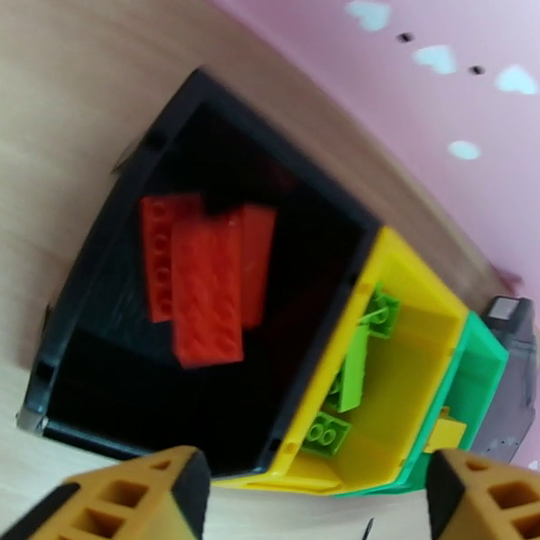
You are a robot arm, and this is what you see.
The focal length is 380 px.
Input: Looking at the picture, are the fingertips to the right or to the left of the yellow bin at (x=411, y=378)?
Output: left
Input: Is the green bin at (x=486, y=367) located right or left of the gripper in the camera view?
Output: right
